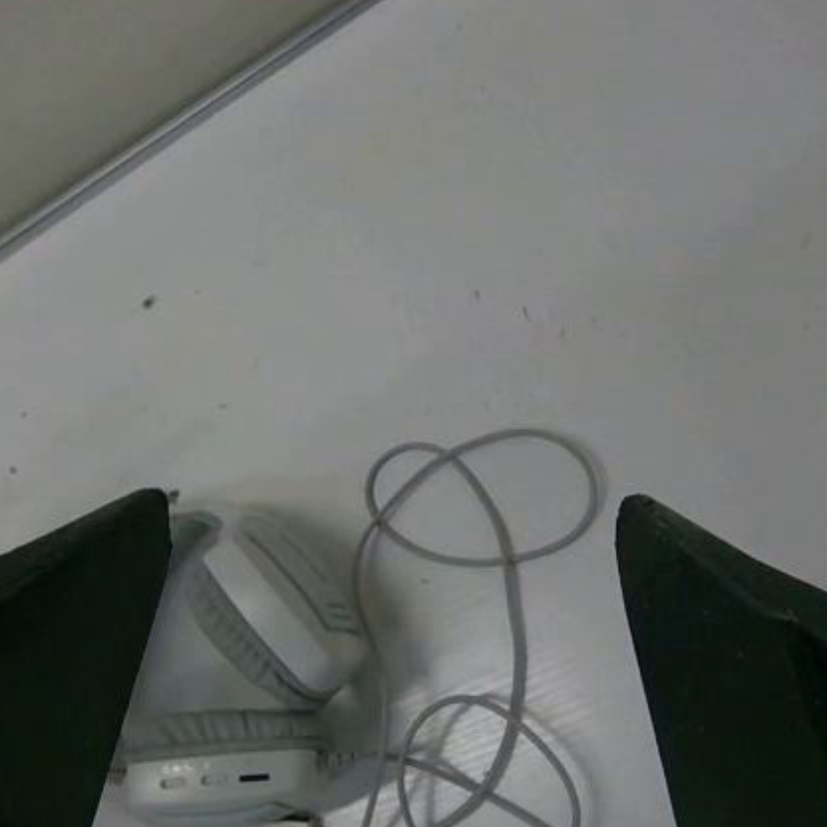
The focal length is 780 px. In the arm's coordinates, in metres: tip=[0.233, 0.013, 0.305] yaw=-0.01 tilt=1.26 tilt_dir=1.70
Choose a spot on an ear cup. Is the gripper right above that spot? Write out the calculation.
Ear cup: at (231, 635)
Going straight down, the gripper lands at: (640, 635)
Gap right in the picture ≈ -0.186 m
Gap up in the picture ≈ -0.002 m
Picture right, in the arm's axes = (cos(yaw), sin(yaw)) = (cos(-0.01), sin(-0.01)) = (1.000, -0.010)
Picture up, in the arm's axes = (-sin(yaw), cos(yaw)) = (0.010, 1.000)
Move = gap right × picture right + gap up × picture up = -0.186 × (1.000, -0.010) + (-0.002) × (0.010, 1.000) = (-0.186, 0.000) m
New position = tip + move = (0.233, 0.013) + (-0.186, 0.000) = (0.047, 0.013) m
Length of the move = √((-0.186)² + 0.000²) = 0.186 m
Lined up (within 0.02 m)? 0.186 ≥ 0.02, so no
